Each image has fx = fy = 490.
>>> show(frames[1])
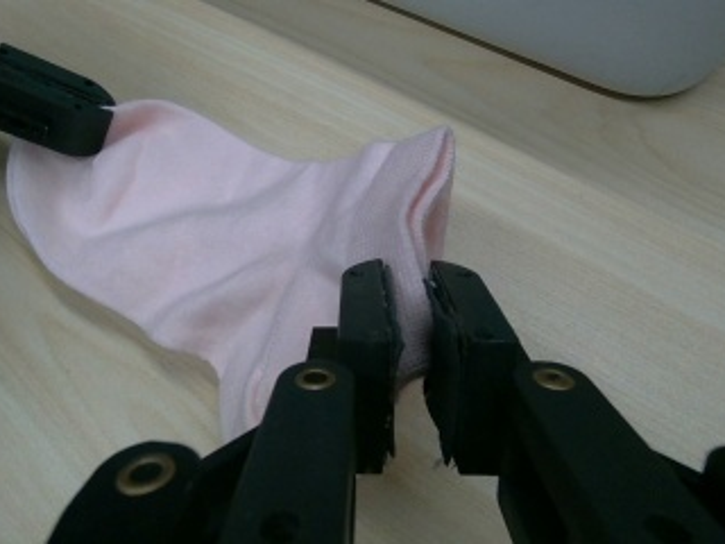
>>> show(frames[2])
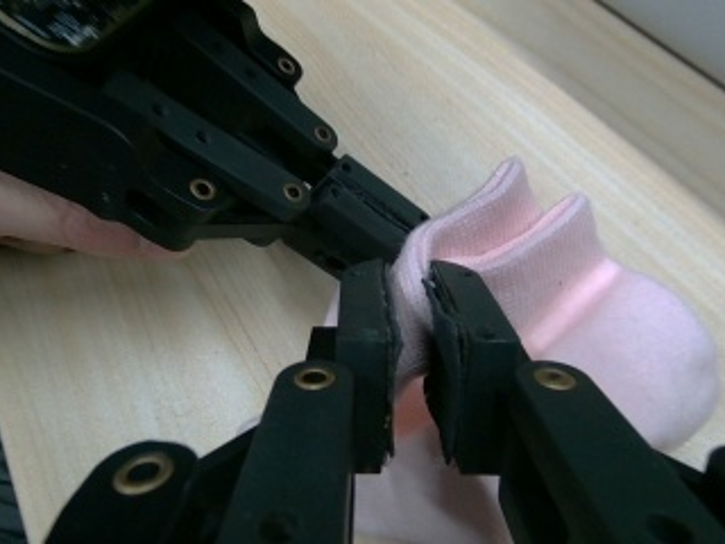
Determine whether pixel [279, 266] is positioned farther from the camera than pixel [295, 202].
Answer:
Yes.
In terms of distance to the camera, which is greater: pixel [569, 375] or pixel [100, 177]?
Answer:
Pixel [100, 177].
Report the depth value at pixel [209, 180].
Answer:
Roughly 10.4 cm.
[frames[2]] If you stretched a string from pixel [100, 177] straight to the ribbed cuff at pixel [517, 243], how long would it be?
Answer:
Roughly 8.4 cm.
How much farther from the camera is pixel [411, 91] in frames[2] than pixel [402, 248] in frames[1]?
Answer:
8.8 cm.
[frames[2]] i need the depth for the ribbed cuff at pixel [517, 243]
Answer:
Roughly 9.5 cm.
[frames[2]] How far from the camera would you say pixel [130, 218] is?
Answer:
Roughly 10.5 cm.
